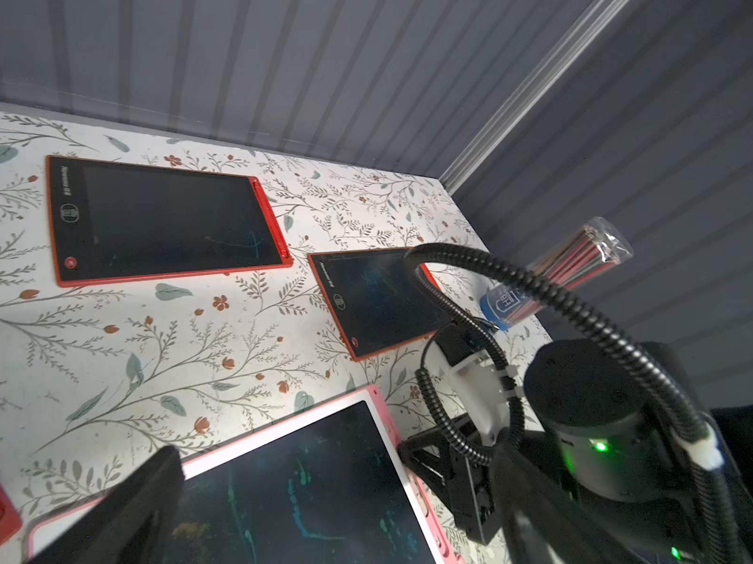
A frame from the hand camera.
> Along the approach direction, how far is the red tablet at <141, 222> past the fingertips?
9.8 inches
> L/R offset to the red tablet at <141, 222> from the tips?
left: 7.7 inches
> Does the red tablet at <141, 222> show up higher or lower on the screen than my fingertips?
higher
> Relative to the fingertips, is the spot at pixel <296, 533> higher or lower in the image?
lower
